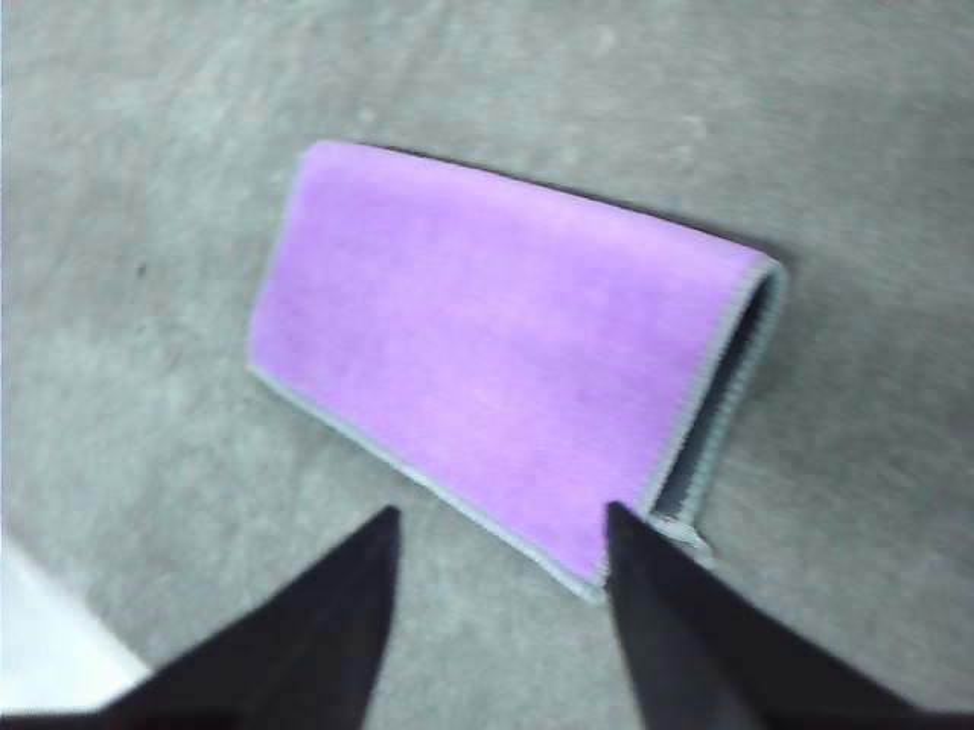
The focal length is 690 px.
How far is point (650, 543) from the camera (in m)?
0.107
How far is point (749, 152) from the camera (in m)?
0.255
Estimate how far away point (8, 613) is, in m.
0.426
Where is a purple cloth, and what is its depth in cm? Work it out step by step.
Position in the image: (515, 338)
Endpoints: (405, 470), (552, 190)
Size in pixels = √((552 - 405)² + (470 - 190)²) = 316 px
Physical size ≈ 13.0 cm
Depth = focal length · physical size / size in pixels = 690 · 13.0 / 316 = 28.4 cm
